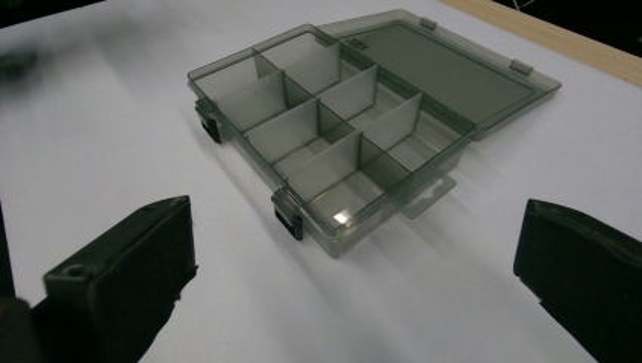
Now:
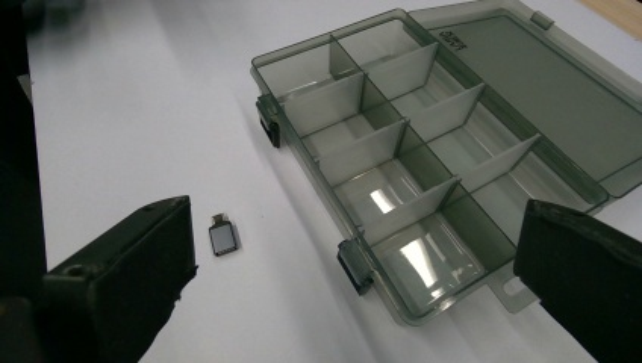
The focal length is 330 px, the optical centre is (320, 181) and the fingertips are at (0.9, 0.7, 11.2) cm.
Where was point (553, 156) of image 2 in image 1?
[436, 109]
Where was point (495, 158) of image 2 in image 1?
[388, 113]
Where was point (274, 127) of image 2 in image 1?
[212, 123]
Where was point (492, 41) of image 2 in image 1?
[391, 42]
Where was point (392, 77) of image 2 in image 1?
[308, 74]
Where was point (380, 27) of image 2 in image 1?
[295, 41]
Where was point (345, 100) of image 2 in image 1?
[272, 97]
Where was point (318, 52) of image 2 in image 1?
[245, 64]
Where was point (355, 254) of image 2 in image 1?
[282, 199]
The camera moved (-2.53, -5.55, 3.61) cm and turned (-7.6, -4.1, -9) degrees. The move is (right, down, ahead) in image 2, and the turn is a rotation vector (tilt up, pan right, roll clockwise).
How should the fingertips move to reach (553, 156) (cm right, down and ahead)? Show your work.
Same point in image 1: (436, 109)
Lens distortion: small
With the camera's turn undone = (436, 109) rotated by (7.6, 4.1, 9) degrees = (482, 81)
Disparity in y = 81 - 156 = -75 px
Pixels from centre = 81 - 181 = -100 px
Depth = (focal length * move down - pixels from centre * move ahead) / disparity = (330 * (-5.55) - (-100) * 3.61) / (-75) = (-1831.5 - (-361)) / (-75) = -1470.5 / (-75) = 19.6 cm
Right of the camera ≈ 14.0 cm
Down from the camera ≈ -1.5 cm
Offset = (right, down, depth) - fingertips = (14.0, -1.5, 19.6) - (0.9, 0.7, 11.2) = (13.1, -2.2, 8.4) cm
Between the fingers? no
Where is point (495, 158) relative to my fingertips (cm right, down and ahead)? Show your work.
Same point in image 1: (388, 113)
Lens distortion: small
With the camera's turn undone = (388, 113) rotated by (7.6, 4.1, 9) degrees = (430, 78)
Disparity in y = 78 - 158 = -80 px
Pixels from centre = 78 - 181 = -103 px
Depth = (focal length * move down - pixels from centre * move ahead) / disparity = (330 * (-5.55) - (-103) * 3.61) / (-80) = (-1831.5 - (-371.83)) / (-80) = -1459.67 / (-80) = 18.2 cm
Right of the camera = (x - centre x) * depth / focal length = (495 - 320) * 18.2 / 330 = 9.7 cm
Down from the camera = (y - centre y) * depth / focal length = (158 - 181) * 18.2 / 330 = -1.3 cm
Offset = (right, down, depth) - fingertips = (9.7, -1.3, 18.2) - (0.9, 0.7, 11.2) = (8.8, -2.0, 7.0) cm
Between the fingers? no
